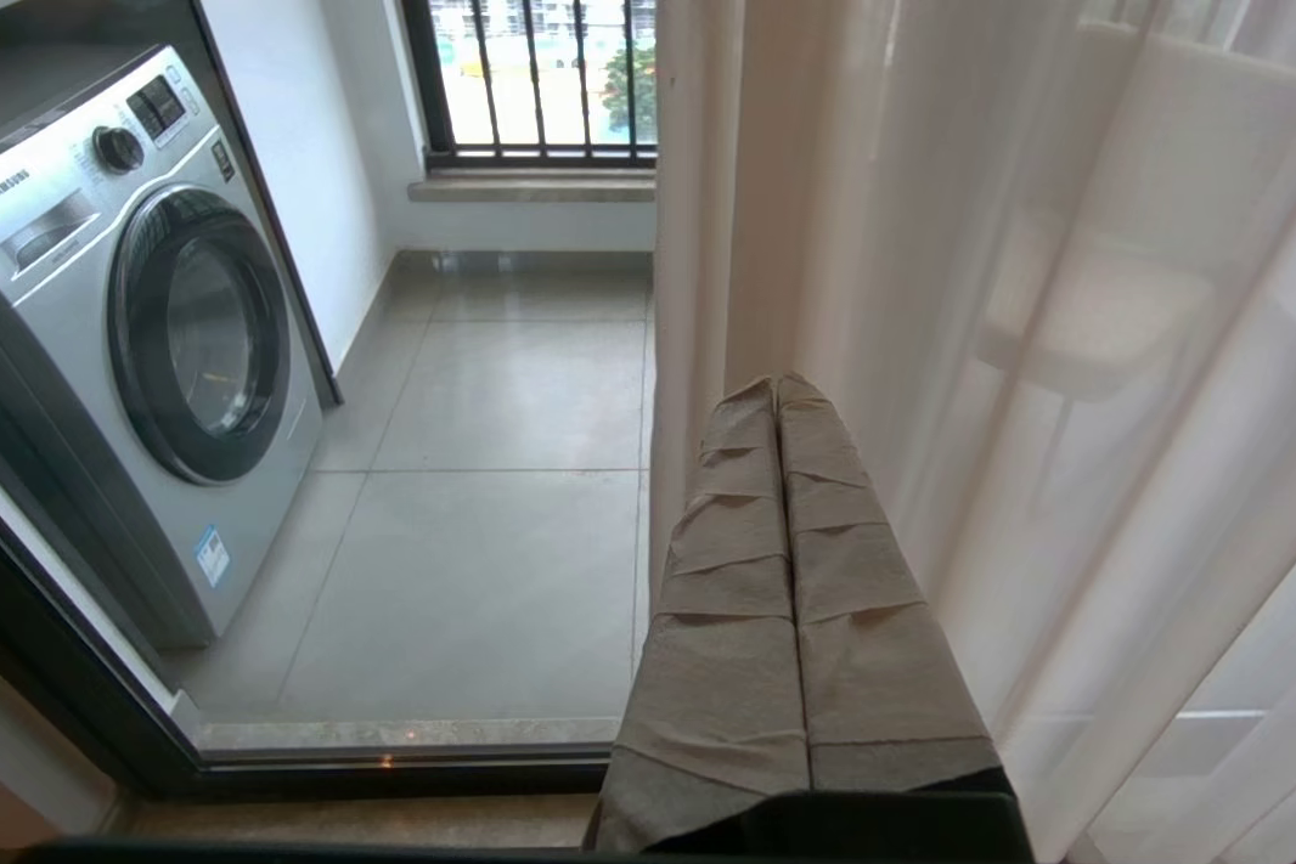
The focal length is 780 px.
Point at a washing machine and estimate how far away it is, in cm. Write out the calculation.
Position in the image: (118, 366)
Endpoints: (2, 57), (217, 634)
Size in pixels = sqrt((217 - 2)^2 + (634 - 57)^2) = 616 px
Actual size: about 87.7 cm
Depth = focal length * actual size / size in pixels = 780 * 87.7 / 616 = 111.0 cm
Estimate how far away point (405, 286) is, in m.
2.011
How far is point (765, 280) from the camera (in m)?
0.408
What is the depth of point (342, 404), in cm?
171.8
